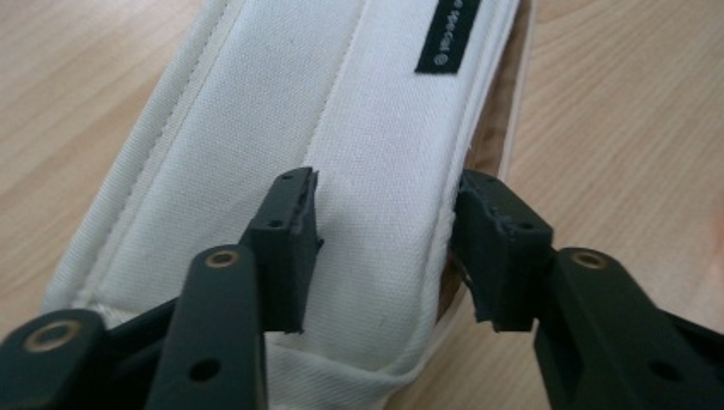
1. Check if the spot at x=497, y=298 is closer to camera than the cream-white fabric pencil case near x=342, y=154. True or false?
True
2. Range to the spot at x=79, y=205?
The camera is 13.3 centimeters from the spot at x=79, y=205.
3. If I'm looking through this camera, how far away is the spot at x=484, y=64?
It's roughly 12.4 centimeters from the lens.
